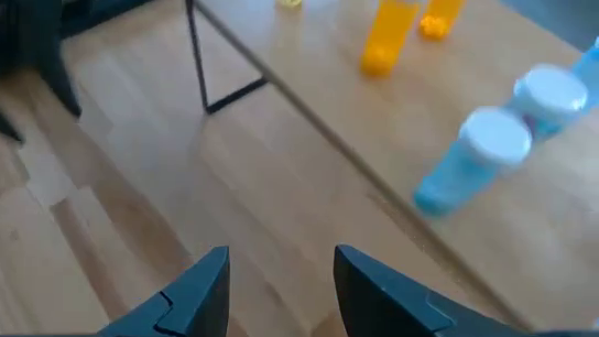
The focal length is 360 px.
**Which way, left or right in the image, would the white cap @ <494, 133> be shoved if the orange bottle @ <374, 64> were pushed straight into it?**
Right.

**Is a leftward move in the image the correct choice for getting from the white cap @ <494, 133> to the orange bottle @ <374, 64>?**
Yes.

**If a banner gradually covered the image from the bottom up, which of the orange bottle @ <374, 64> or the white cap @ <494, 133> would be hidden first?**
The white cap.

